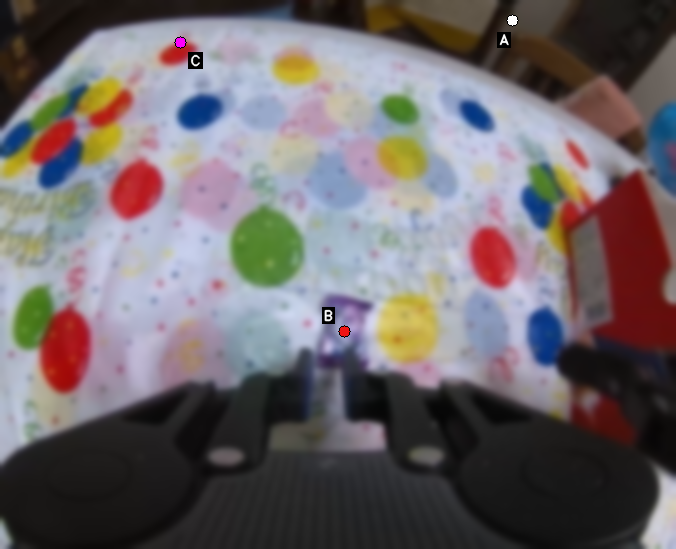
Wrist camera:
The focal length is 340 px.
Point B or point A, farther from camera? Point A.
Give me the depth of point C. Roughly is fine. 11 inches.
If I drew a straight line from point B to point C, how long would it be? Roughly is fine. 13 inches.
